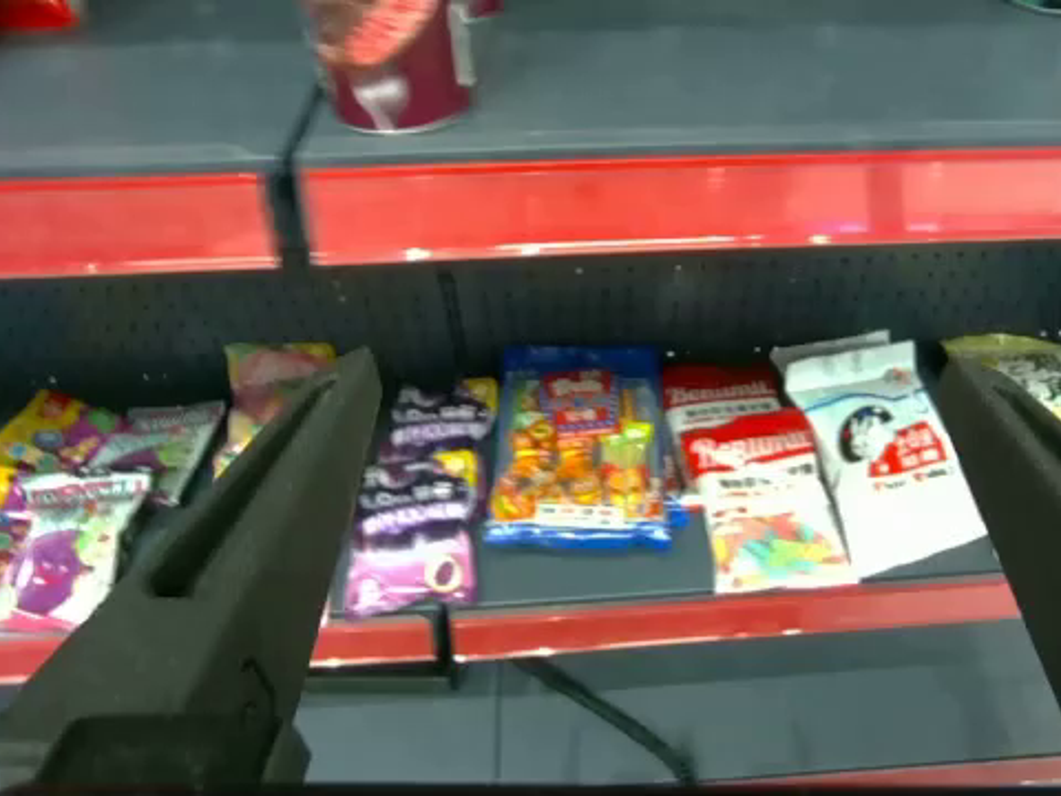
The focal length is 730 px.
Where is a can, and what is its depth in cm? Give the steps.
Pixel: (392, 43)
Edge pixels: (323, 66), (471, 66)
Span in the image = 471 - 323 = 148 px
Physical span ≈ 6.2 cm
Depth = focal length * physical span / span in the image = 730 * 6.2 / 148 = 30.6 cm
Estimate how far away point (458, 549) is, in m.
0.618
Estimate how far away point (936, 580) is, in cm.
62.7
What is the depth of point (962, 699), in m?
0.943
